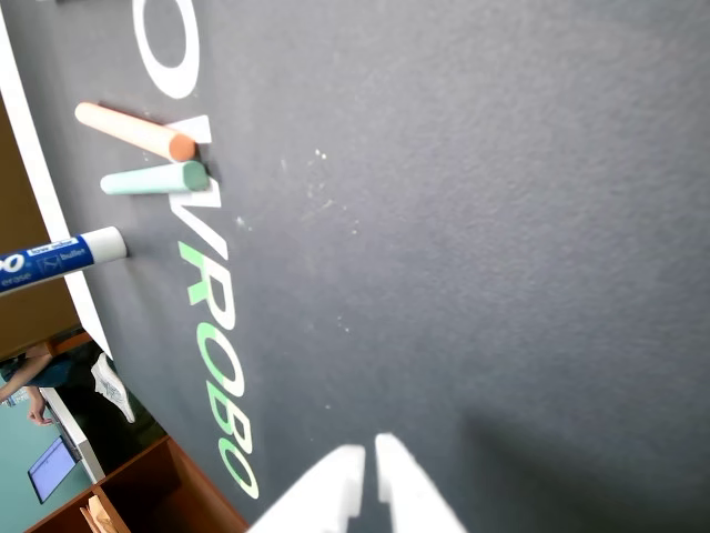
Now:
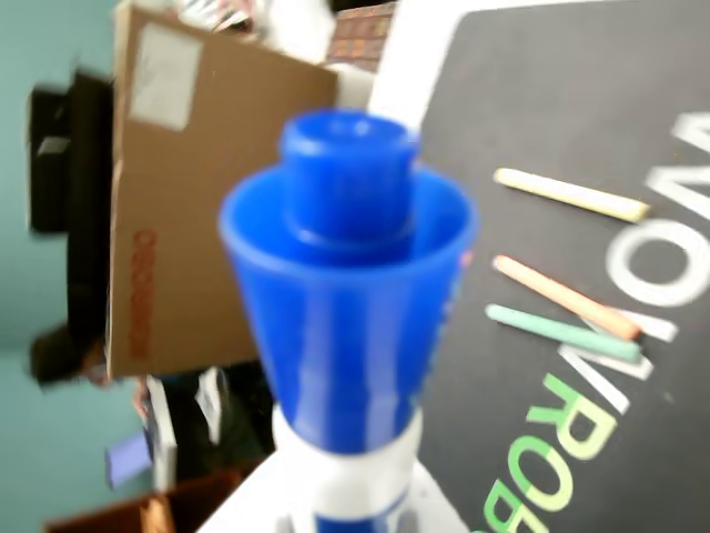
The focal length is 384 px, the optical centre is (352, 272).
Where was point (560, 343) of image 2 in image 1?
[167, 195]
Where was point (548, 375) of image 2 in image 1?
[179, 244]
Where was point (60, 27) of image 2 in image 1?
out of view
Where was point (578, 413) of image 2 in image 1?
[210, 278]
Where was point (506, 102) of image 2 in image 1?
out of view
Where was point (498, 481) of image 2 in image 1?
[208, 382]
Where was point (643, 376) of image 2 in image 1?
[219, 203]
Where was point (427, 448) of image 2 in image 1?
[166, 369]
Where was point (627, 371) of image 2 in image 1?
[210, 203]
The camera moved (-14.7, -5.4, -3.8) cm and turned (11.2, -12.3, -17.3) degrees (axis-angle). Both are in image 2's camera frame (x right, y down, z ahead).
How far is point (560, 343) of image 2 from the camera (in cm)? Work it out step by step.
Same point in image 1: (167, 195)
Lens distortion: small
Without the rotation = (167, 195) rotated by (-11.2, 12.3, 17.3) degrees = (280, 238)
Disparity in x = 280 - 560 = -280 px
Pixels from centre = 280 - 352 = -72 px
Depth = (focal length × move right - pixels from centre × move ahead) / disparity = (384 × (-14.7) - (-72) × (-3.8)) / (-280) = (-5644.8 - 273.6) / (-280) = -5918.4 / (-280) = 21.1 cm
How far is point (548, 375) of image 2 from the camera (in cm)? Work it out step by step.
Same point in image 1: (179, 244)
Lens distortion: small
Without the rotation = (179, 244) rotated by (-11.2, 12.3, 17.3) degrees = (274, 283)
Disparity in x = 274 - 548 = -274 px
Pixels from centre = 274 - 352 = -78 px
Depth = (focal length × move right - pixels from centre × move ahead) / disparity = (384 × (-14.7) - (-78) × (-3.8)) / (-274) = (-5644.8 - 296.4) / (-274) = -5941.2 / (-274) = 21.7 cm
